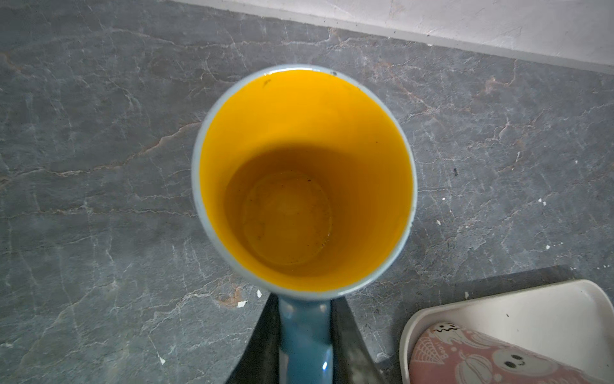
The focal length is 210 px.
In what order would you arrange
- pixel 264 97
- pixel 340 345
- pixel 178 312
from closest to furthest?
1. pixel 340 345
2. pixel 264 97
3. pixel 178 312

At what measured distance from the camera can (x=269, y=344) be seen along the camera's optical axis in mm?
72

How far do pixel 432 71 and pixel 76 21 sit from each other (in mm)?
382

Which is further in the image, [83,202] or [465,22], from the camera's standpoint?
[465,22]

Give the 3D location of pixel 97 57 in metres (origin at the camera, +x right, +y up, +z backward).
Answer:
(-0.183, 0.102, -0.187)

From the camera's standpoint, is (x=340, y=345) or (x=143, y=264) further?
(x=143, y=264)

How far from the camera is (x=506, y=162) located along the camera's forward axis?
0.275 meters

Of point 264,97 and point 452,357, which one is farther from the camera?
point 452,357

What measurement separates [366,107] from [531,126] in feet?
1.189

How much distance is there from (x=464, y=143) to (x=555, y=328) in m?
0.203

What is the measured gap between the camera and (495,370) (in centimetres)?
13.5

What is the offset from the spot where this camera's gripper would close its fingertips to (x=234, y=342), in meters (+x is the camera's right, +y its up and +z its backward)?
(-0.053, -0.060, -0.065)

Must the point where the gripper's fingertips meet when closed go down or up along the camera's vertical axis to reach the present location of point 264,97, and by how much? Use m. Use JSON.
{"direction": "up", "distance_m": 0.085}

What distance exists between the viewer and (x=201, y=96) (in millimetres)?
200

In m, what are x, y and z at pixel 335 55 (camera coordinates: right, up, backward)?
(0.033, 0.138, -0.251)

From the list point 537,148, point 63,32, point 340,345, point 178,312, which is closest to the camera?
point 340,345

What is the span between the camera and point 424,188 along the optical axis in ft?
0.768

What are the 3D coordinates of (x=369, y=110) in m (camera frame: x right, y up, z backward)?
(0.028, 0.030, -0.096)

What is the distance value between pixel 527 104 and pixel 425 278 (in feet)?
0.999

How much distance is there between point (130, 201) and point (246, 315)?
12.2 centimetres

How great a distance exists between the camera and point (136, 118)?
0.598ft

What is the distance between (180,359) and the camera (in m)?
0.150

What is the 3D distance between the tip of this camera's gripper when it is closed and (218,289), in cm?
10.2

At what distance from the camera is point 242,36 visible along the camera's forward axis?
22.7cm

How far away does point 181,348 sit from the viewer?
0.151 metres

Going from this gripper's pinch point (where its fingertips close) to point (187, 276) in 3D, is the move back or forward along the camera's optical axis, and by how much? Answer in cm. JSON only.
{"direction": "forward", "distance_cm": 6.9}

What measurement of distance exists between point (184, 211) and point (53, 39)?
0.587ft
